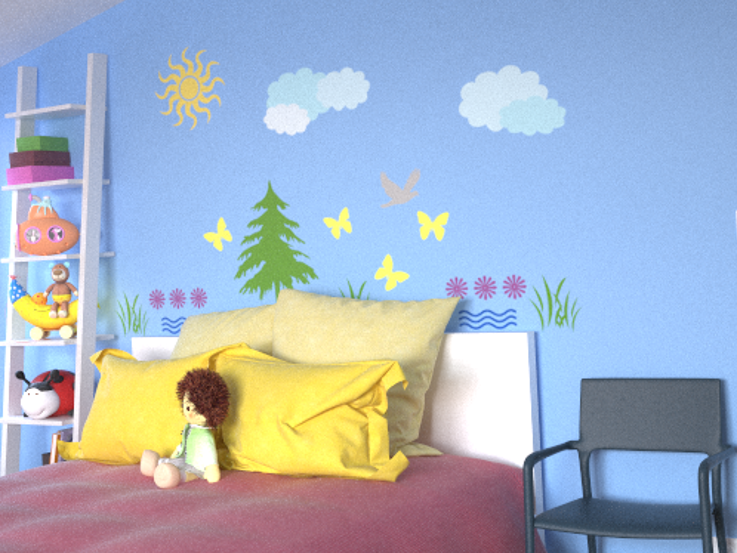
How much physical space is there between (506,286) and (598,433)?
532mm

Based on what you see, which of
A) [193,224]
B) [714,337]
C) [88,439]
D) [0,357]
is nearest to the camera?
[714,337]

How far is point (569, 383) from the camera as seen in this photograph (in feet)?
12.9

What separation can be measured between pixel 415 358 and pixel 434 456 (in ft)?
0.96

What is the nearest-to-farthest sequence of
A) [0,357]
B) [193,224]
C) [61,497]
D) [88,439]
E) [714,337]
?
[61,497] → [714,337] → [88,439] → [193,224] → [0,357]

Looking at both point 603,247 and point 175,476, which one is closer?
point 175,476

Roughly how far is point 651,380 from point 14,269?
2.39m

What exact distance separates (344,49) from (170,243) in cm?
97

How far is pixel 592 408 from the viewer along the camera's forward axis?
381 cm

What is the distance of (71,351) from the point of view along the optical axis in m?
4.97

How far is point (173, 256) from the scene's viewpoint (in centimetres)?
469

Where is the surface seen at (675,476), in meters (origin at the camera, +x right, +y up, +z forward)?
(0.86, -0.57, 3.79)

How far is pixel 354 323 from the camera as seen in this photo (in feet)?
12.9

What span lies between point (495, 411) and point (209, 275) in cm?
121

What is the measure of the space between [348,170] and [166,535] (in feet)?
5.64

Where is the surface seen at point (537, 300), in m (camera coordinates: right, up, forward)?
(0.50, -0.07, 3.97)

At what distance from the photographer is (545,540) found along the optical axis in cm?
400

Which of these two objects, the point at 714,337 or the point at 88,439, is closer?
the point at 714,337

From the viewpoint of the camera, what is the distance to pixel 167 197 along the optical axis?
184 inches

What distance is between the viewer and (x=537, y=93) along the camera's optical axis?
3.94 metres

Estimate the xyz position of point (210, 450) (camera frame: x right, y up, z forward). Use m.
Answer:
(-0.43, -0.48, 3.58)

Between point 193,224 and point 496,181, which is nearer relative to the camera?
point 496,181

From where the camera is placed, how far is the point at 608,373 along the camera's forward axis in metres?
3.87
